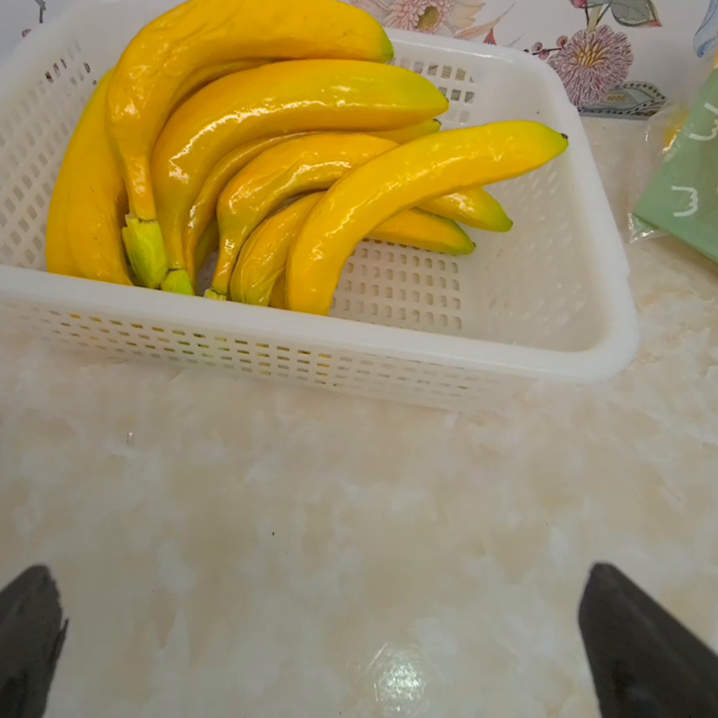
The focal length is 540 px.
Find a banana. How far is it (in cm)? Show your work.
Position in the image: (490, 153)
Endpoints: (287, 277), (516, 121)
Span in pixels = √((516 − 287)² + (277 − 121)²) = 277 px
Real span ≈ 15.1 cm
Distance from the camera = focal length × real span / span in pixels = 540 × 15.1 / 277 = 29.4 cm
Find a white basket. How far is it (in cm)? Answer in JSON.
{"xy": [484, 312], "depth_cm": 35.4}
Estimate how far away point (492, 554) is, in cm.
27.3
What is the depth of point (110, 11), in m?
0.382
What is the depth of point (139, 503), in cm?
27.4
